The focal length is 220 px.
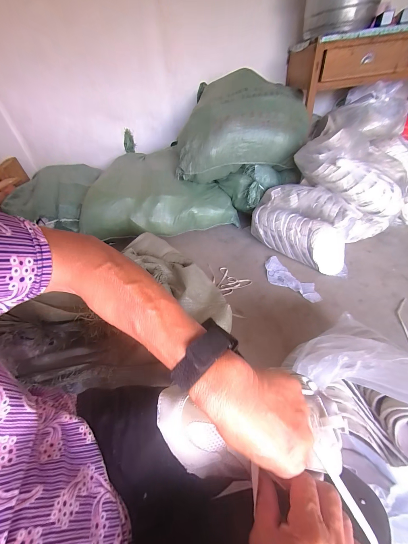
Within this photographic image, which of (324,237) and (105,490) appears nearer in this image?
(105,490)

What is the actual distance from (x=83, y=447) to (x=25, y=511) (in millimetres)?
65

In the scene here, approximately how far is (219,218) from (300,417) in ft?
3.77

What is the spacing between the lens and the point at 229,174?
128.9 centimetres

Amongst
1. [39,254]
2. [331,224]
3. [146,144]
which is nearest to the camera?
[39,254]

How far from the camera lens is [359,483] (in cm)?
25.4

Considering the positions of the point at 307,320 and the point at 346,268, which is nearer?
the point at 307,320

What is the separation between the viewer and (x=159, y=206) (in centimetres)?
117.5

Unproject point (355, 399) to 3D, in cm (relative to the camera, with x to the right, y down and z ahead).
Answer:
(33.9, 28.3, 48.8)

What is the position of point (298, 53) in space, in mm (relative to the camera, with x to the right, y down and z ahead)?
(542, -1261, 1262)

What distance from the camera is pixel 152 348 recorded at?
19.2cm

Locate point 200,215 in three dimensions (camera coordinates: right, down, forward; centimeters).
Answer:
(-2.2, -31.6, 122.4)

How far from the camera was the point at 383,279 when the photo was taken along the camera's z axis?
0.94 meters

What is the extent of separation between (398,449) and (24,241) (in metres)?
0.73

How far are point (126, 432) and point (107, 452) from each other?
25 mm

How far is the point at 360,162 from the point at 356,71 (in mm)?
637

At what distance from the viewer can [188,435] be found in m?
0.24

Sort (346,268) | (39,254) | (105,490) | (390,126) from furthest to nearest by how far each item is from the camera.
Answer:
(390,126)
(346,268)
(105,490)
(39,254)

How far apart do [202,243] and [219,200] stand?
0.927 feet

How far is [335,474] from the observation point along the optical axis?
0.22m

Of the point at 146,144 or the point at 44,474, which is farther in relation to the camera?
the point at 146,144

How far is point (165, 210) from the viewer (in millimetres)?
1194

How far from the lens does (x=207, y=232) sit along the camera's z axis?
4.452 ft
